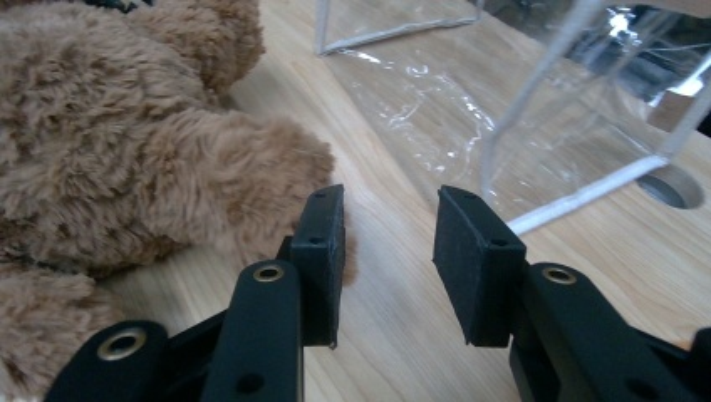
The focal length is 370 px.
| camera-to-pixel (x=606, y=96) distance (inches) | 13.3 |
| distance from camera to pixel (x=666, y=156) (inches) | 11.1 |
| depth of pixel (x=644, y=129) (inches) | 12.1 |
